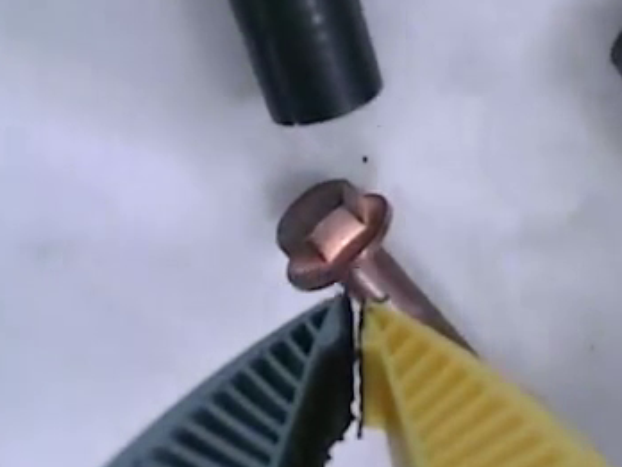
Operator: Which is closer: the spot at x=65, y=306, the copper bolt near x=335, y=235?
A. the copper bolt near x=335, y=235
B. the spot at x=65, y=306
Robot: A.
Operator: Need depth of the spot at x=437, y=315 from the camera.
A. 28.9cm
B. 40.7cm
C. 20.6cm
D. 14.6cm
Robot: D.
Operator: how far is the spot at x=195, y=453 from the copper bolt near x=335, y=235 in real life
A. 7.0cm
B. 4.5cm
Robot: B.
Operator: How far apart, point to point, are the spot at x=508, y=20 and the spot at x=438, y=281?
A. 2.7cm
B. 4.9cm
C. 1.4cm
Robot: B.
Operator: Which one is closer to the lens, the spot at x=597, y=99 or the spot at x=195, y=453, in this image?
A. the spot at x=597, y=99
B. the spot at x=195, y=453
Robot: B.
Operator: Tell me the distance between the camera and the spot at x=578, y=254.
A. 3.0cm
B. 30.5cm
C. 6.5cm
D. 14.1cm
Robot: D.
